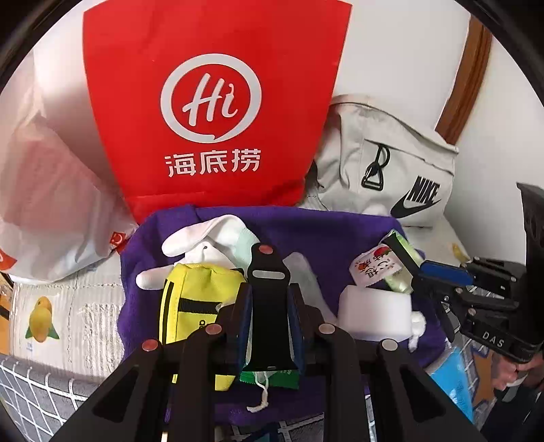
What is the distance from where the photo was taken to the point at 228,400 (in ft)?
0.410

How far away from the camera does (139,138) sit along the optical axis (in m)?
0.150

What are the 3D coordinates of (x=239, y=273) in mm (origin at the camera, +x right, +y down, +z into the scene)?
(-22, 29, 161)

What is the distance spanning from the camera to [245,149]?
18.9cm

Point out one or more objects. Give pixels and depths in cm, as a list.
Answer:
- pouch [190, 299]: 14.0 cm
- purple towel [323, 238]: 26.1 cm
- buckle strap [268, 289]: 11.8 cm

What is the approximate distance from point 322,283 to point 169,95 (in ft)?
0.791

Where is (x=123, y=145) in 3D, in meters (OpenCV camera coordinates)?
(-0.137, -0.086, 0.149)

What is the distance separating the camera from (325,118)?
0.180 meters

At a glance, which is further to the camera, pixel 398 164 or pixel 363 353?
pixel 398 164

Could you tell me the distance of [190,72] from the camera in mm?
116

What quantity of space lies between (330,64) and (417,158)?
19.9cm

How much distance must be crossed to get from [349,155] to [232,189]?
0.521 feet

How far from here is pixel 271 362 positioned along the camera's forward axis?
96mm

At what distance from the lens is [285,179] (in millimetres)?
232

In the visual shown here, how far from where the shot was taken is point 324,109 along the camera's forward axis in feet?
0.563

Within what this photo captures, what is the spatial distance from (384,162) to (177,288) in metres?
0.278

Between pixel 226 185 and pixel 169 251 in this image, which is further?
pixel 226 185

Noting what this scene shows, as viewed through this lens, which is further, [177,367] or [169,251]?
[169,251]
